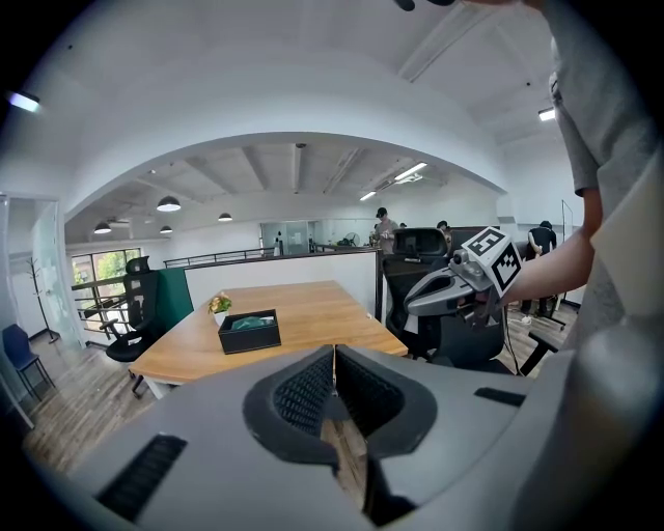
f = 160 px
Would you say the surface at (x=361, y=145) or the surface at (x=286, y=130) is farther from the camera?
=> The surface at (x=361, y=145).
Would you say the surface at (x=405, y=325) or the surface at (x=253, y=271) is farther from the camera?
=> The surface at (x=253, y=271).
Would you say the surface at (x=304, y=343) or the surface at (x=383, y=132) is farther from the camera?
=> The surface at (x=383, y=132).
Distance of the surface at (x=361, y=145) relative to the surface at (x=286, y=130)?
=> 0.84 metres.
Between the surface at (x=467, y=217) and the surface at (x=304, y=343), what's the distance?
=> 4.80 metres.
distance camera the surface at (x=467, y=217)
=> 3.24 metres.
